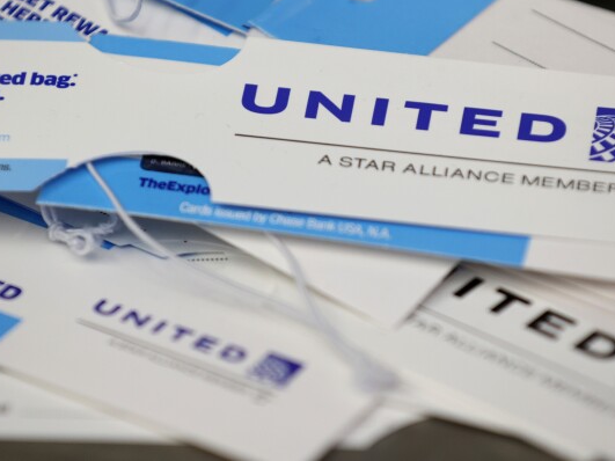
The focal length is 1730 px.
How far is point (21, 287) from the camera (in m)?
0.441
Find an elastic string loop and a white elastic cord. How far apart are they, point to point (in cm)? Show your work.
Elastic string loop: at (338, 342), depth ≈ 41.9 cm
White elastic cord: at (309, 317), depth ≈ 42.8 cm
Gap in the image plane ≈ 0.9 cm
Depth gap = 42.8 − 41.9 = 0.9 cm
Total distance = √(gap in the image plane² + depth gap²) = √(0.9² + 0.9²) = 1.3 cm
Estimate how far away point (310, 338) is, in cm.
42.7
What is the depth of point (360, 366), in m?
0.415
